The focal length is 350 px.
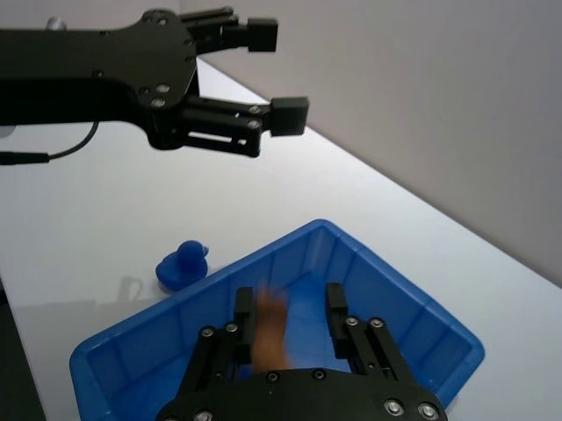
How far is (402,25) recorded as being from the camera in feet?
1.506

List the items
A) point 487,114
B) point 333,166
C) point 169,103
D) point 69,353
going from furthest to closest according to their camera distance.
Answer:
1. point 333,166
2. point 487,114
3. point 69,353
4. point 169,103

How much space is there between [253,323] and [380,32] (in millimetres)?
476

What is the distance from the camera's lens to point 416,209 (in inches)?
19.55

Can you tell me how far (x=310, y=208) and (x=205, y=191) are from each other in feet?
0.480

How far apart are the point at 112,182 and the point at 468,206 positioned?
1.609ft

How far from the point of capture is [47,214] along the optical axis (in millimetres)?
418

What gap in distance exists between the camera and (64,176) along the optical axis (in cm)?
47.2

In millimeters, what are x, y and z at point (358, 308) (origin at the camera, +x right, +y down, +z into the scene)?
(79, 97, 344)

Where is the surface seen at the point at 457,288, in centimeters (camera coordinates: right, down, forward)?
(20.5, 8.9, 39.6)

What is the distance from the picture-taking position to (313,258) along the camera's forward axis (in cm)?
36.5

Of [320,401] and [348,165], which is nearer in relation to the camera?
[320,401]

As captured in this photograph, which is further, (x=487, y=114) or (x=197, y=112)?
(x=487, y=114)

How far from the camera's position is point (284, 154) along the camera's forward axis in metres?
0.564

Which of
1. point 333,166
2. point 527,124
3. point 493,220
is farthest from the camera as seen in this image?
point 333,166

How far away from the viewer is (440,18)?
1.386 ft

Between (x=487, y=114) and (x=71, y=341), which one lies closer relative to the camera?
(x=71, y=341)

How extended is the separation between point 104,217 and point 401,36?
0.455 metres

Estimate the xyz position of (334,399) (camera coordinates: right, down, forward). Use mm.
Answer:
(17, 57, 103)

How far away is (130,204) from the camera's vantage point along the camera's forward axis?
0.442 meters

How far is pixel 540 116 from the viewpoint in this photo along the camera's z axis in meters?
0.379

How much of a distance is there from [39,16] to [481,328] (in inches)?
35.96

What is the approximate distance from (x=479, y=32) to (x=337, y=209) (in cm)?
26.8
